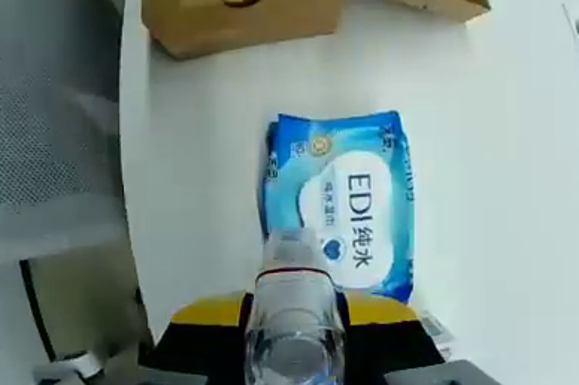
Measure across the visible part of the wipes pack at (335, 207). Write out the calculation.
True size ≈ 11.9 cm
Endpoints: (263, 207), (412, 207)
Apparent size = 412 - 263 = 149 px
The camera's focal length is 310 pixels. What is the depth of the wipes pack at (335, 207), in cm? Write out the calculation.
Distance from the camera = focal length × true size / apparent size = 310 × 11.9 / 149 = 24.8 cm
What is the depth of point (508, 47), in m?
0.27
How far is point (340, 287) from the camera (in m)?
0.23
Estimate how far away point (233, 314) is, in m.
0.09
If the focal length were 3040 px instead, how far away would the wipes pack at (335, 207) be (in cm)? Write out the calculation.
Distance from the camera = focal length × true size / apparent size = 3040 × 11.9 / 149 = 242.8 cm
